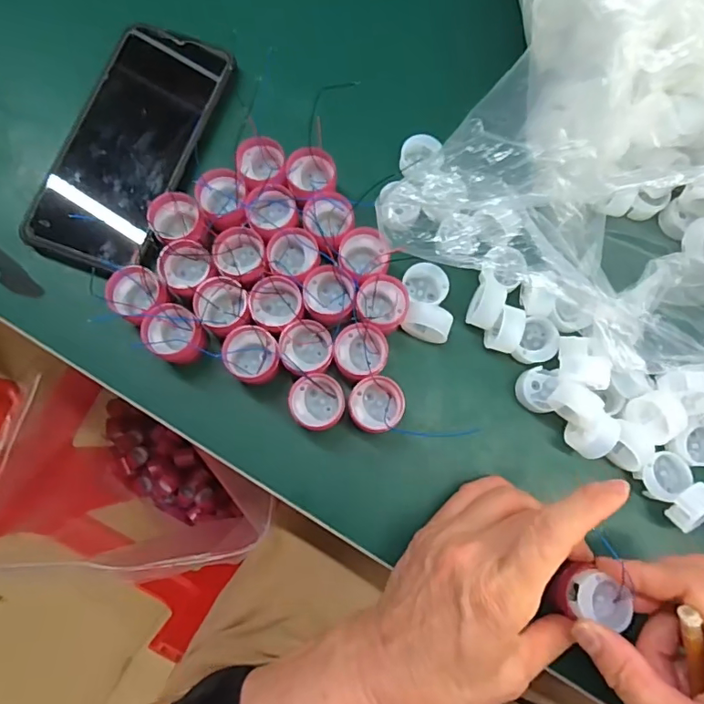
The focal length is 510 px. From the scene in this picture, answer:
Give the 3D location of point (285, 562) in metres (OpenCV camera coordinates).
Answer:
(-0.055, 0.174, 0.426)

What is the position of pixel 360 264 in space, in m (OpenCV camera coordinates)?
(0.005, -0.052, 0.307)

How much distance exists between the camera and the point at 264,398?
0.994 ft

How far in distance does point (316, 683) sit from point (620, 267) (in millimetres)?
291

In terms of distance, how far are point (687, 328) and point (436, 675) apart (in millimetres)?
226

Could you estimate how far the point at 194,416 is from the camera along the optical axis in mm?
304

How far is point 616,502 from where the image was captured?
22.3cm

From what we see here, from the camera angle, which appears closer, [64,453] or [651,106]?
[651,106]

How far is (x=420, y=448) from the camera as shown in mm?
301

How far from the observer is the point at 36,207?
1.034 ft

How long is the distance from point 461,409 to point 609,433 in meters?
0.079

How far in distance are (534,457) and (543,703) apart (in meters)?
0.245

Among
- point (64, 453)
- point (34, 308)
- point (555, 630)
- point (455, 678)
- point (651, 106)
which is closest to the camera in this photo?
point (455, 678)

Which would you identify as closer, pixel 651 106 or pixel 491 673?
pixel 491 673

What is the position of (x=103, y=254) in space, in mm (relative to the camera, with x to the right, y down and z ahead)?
(-148, -58, 307)

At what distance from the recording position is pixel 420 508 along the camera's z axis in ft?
0.978

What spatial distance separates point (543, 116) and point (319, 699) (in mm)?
322

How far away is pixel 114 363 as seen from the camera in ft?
1.007

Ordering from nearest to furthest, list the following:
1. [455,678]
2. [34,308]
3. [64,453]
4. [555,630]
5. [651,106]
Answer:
1. [455,678]
2. [555,630]
3. [651,106]
4. [34,308]
5. [64,453]

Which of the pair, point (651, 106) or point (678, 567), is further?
point (651, 106)

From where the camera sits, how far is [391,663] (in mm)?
232

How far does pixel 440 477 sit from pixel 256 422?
11.2 centimetres

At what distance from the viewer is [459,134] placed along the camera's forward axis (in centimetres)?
30.1
